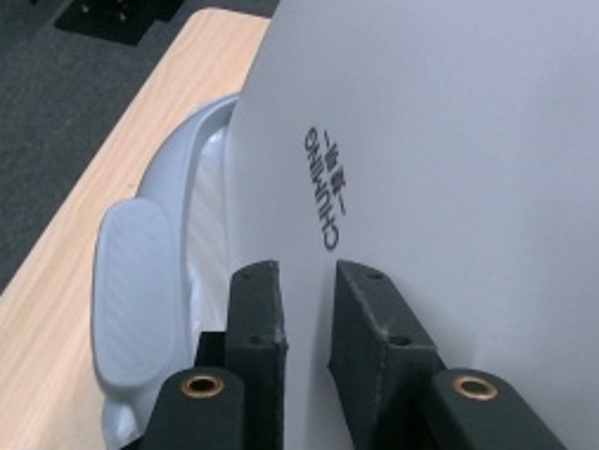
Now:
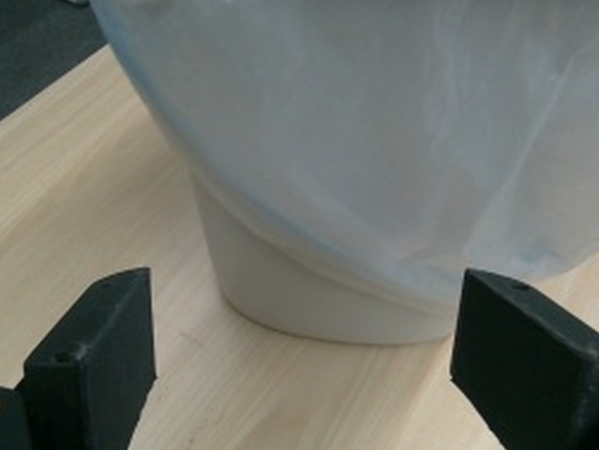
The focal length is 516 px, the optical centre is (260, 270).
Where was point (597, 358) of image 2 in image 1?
on the gripper
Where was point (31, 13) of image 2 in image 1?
out of view
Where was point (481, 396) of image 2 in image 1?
on the gripper
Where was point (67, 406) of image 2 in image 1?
on the gripper
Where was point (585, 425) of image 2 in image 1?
on the gripper
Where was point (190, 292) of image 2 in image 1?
out of view
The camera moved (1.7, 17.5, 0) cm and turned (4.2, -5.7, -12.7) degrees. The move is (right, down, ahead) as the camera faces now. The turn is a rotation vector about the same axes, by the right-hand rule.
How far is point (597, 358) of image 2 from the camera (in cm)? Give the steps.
Match in image 1: it moves with the camera, so can't triangulate
Estimated depth ≈ 7.1 cm
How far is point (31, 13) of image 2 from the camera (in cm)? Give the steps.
Match in image 1: out of view, so can't triangulate
Estimated depth ≈ 177.5 cm
